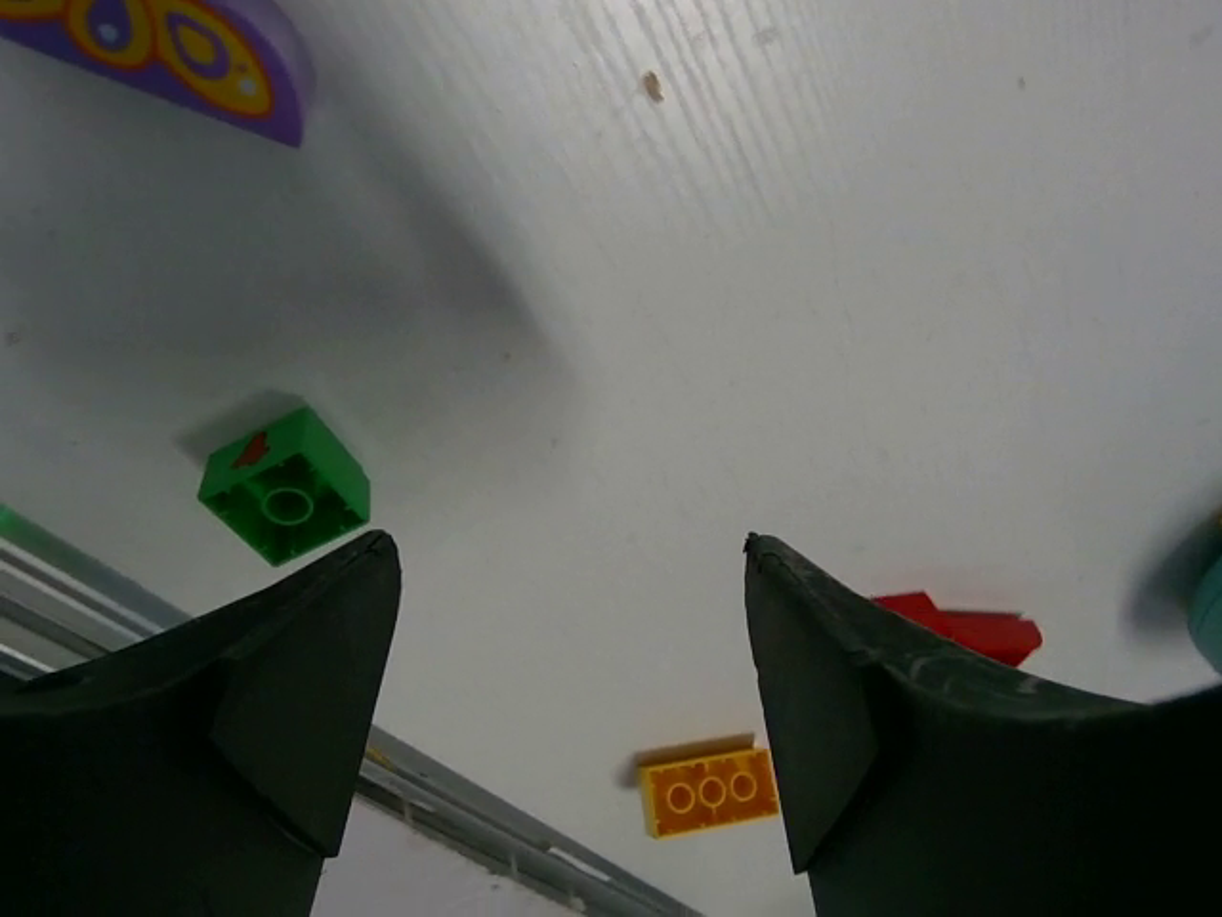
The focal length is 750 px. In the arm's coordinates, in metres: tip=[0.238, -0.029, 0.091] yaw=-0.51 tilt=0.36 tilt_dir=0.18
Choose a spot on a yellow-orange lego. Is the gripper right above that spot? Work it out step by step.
Yellow-orange lego: at (715, 791)
Where the gripper would land: (499, 353)
Error right in the picture ≈ 0.080 m
Error up in the picture ≈ -0.242 m
Picture right, in the arm's axes = (cos(yaw), sin(yaw)) = (cos(-0.51), sin(-0.51)) = (0.873, -0.488)
Picture up, in the arm's axes = (-sin(yaw), cos(yaw)) = (0.488, 0.873)
Move = error right × picture right + error up × picture up = 0.080 × (0.873, -0.488) + (-0.242) × (0.488, 0.873) = (-0.048, -0.250) m
New position = tip + move = (0.238, -0.029) + (-0.048, -0.250) = (0.190, -0.279) m
Length of the move = √((-0.048)² + (-0.250)²) = 0.255 m
Lined up (within 0.02 m)? 0.255 ≥ 0.02, so no
